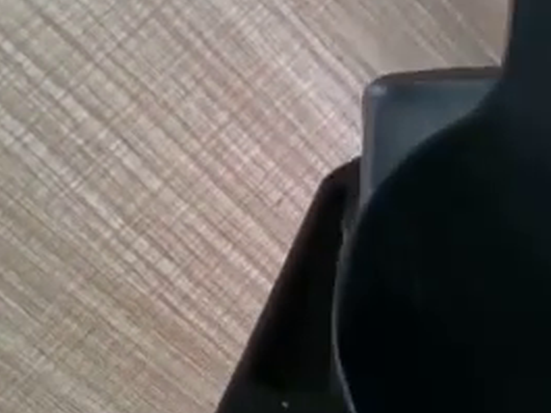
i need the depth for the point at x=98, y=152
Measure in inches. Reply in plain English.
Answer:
In camera coordinates, the point at x=98, y=152 has a depth of 7.1 inches.
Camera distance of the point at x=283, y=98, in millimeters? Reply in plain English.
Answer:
The camera is separated from the point at x=283, y=98 by 182 millimeters.
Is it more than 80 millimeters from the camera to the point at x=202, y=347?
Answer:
Yes.
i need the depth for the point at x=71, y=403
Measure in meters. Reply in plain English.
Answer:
Along the camera's viewing axis, the point at x=71, y=403 is 0.178 meters out.
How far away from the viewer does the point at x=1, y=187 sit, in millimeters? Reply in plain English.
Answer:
The camera sees the point at x=1, y=187 at a depth of 178 millimeters.
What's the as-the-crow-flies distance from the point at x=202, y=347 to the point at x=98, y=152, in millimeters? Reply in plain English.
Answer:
The segment joining the point at x=202, y=347 and the point at x=98, y=152 has a length of 55 millimeters.
